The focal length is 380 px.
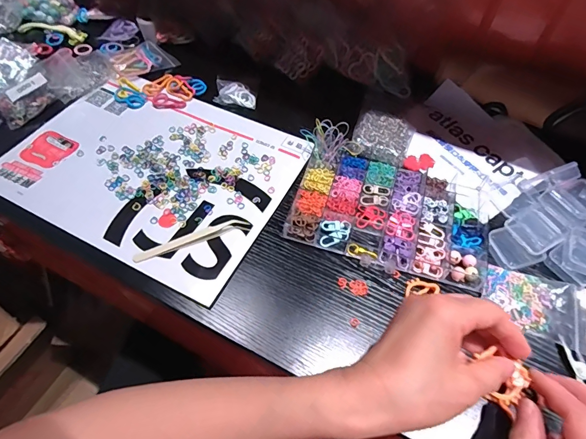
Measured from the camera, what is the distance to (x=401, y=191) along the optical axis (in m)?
0.435

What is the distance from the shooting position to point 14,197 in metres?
0.425

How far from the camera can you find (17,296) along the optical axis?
1119 mm

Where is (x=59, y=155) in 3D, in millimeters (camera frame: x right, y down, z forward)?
(-286, -78, 462)

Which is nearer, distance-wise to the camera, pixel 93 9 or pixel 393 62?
pixel 393 62

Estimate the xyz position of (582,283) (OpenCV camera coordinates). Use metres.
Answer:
(0.290, 0.064, 0.376)

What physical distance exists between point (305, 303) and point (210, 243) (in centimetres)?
11.9

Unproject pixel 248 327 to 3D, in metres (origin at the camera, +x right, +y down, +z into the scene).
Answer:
(-0.042, 0.103, 0.357)

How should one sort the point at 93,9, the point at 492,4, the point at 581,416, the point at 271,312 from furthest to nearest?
the point at 93,9 → the point at 492,4 → the point at 271,312 → the point at 581,416

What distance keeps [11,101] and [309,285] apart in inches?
17.79

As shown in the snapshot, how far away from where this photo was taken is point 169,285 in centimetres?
37.3

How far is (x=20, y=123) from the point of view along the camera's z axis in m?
0.490

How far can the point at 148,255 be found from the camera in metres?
0.386

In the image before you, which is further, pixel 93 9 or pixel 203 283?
pixel 93 9

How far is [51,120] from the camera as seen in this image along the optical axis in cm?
49.4

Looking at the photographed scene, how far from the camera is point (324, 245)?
1.317ft

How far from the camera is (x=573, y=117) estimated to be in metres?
0.454

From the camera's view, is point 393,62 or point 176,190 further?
point 393,62

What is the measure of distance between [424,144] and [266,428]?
384 mm

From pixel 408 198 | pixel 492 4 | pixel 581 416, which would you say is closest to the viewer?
pixel 581 416

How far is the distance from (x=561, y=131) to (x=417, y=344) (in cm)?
38.6

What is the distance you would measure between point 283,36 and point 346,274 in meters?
0.379
